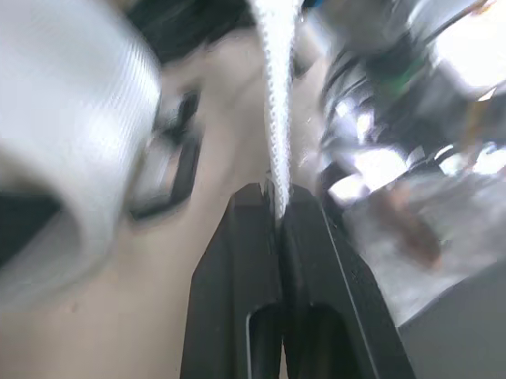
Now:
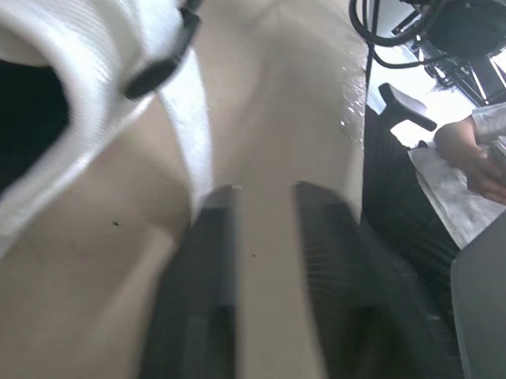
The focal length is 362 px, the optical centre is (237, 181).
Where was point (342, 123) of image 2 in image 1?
hidden
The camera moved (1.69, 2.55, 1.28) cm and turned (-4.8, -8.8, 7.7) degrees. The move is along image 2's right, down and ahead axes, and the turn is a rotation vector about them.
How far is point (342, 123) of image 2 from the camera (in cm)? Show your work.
In image 1: hidden, so can't triangulate
Estimated depth ≈ 27.1 cm
